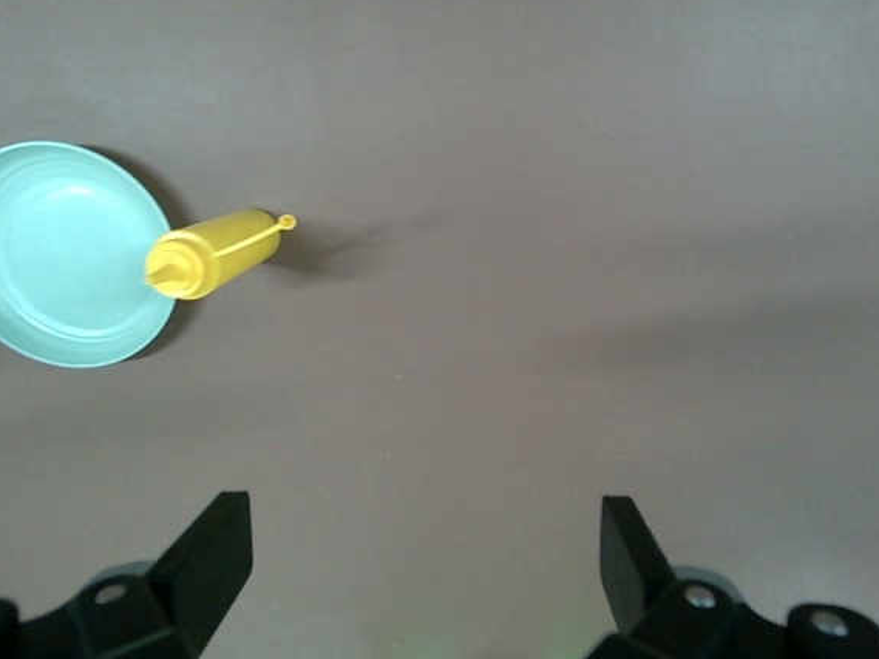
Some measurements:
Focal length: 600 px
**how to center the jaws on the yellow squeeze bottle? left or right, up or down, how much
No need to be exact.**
Left by 162 millimeters, up by 56 millimeters.

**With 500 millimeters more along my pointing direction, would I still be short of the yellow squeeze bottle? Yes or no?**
No.

